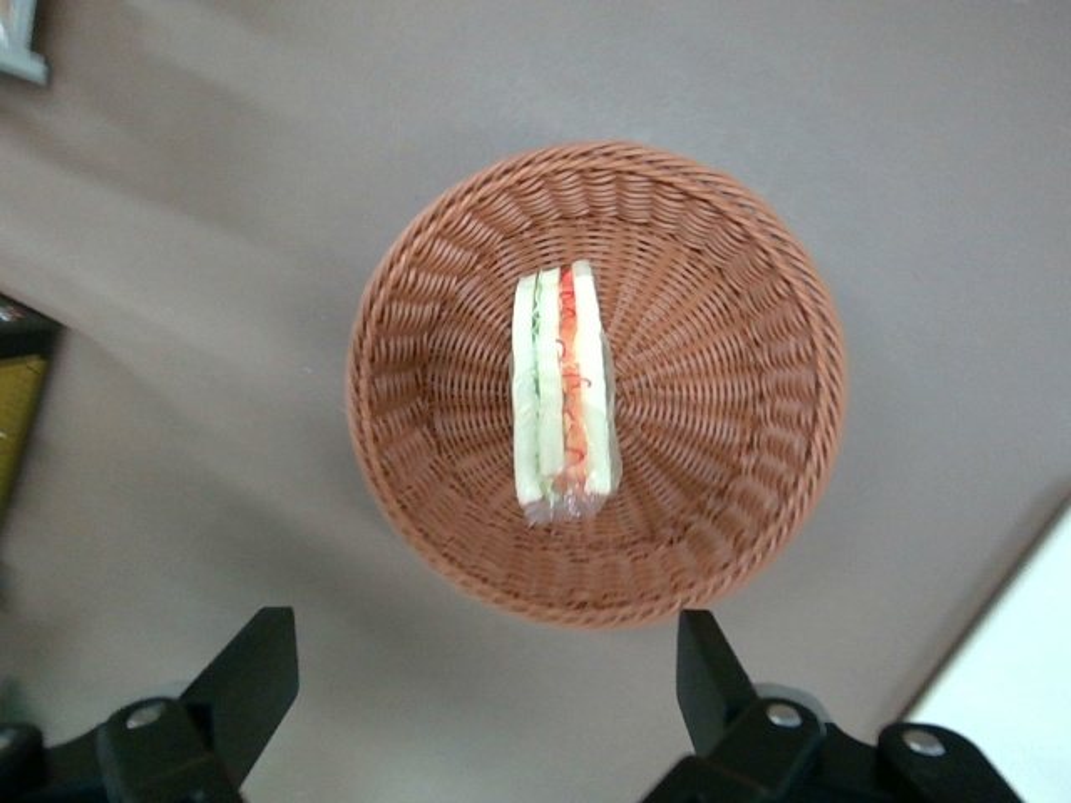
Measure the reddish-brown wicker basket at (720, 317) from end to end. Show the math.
Actual size ≈ 28.9 cm
Edges: (348, 384), (844, 384)
Apparent size = 844 - 348 = 496 px
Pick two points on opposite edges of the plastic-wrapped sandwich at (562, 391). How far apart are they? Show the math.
Actual size ≈ 5.3 cm
Edges: (513, 396), (613, 387)
Apparent size = √((613 - 513)² + (396 - 387)²) = 100 px
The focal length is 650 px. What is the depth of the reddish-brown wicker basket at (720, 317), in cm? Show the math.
Depth = focal length · actual size / apparent size = 650 · 28.9 / 496 = 37.9 cm
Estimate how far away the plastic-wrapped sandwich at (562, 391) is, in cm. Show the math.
Depth = focal length · actual size / apparent size = 650 · 5.3 / 100 = 34.5 cm
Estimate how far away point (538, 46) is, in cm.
39.1
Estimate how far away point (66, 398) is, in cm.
46.7
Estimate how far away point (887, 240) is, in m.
0.400
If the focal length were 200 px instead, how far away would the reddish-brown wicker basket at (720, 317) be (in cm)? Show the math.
Depth = focal length · actual size / apparent size = 200 · 28.9 / 496 = 11.7 cm
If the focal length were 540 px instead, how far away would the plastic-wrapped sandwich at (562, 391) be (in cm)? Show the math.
Depth = focal length · actual size / apparent size = 540 · 5.3 / 100 = 28.6 cm
